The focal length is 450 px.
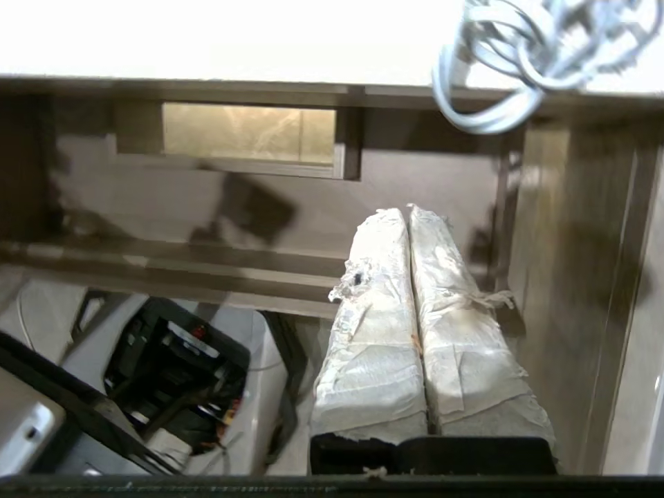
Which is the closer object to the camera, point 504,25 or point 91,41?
point 504,25

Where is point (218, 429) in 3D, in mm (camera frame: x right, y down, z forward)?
(-261, 422, 1056)

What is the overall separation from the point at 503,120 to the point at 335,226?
62.6cm

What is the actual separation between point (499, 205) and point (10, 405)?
2.184 ft

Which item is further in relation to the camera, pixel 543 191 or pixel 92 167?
pixel 92 167

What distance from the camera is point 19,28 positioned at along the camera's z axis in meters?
0.279

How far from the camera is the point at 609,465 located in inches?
17.92

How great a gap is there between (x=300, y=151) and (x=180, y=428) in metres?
0.722

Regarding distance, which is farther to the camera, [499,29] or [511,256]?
[511,256]

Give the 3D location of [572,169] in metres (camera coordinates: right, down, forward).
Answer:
(0.373, -0.124, 0.662)

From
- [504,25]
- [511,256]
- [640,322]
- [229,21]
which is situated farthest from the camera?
[511,256]

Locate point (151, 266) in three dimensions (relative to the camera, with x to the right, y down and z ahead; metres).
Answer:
(-0.330, 0.033, 0.847)

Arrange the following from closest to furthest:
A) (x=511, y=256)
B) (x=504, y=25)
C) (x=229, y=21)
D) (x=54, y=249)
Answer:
(x=504, y=25)
(x=229, y=21)
(x=511, y=256)
(x=54, y=249)

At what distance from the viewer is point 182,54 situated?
25.6 cm

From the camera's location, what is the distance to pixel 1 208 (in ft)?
2.843

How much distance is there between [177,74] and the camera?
0.259m

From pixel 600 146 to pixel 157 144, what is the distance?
2.520 feet

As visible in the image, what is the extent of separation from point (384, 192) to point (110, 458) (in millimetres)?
557

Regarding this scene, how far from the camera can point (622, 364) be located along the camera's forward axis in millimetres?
440

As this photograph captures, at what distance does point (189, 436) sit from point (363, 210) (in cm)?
70.1

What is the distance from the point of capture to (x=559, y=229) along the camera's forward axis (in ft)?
2.307

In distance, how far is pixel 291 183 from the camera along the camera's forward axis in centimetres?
83.3

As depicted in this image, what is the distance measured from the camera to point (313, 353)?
1.148 meters
